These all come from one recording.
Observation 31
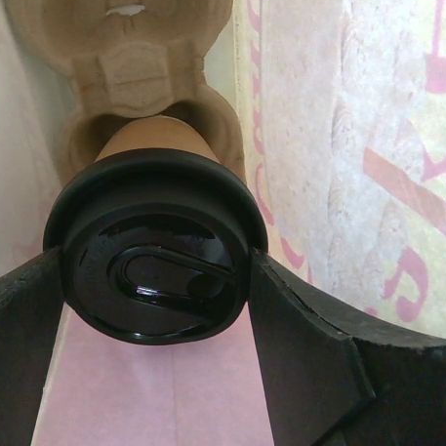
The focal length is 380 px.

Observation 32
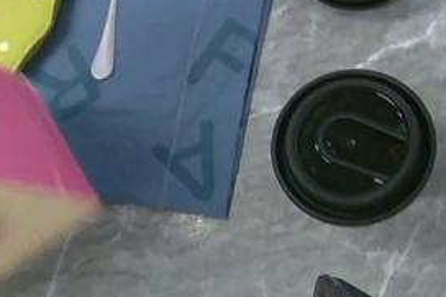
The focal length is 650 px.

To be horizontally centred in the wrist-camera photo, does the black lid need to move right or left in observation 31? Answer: right
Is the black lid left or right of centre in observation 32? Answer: right
